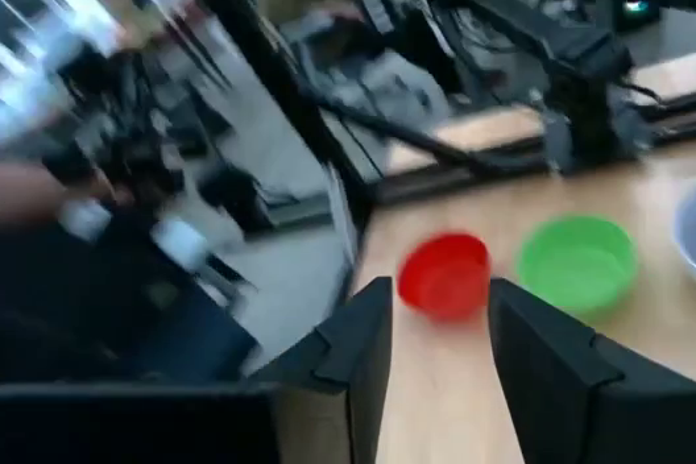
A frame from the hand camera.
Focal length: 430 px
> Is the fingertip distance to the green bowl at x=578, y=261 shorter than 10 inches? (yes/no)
no
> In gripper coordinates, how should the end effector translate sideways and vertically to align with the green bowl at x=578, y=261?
right: 7.2 inches / down: 5.8 inches
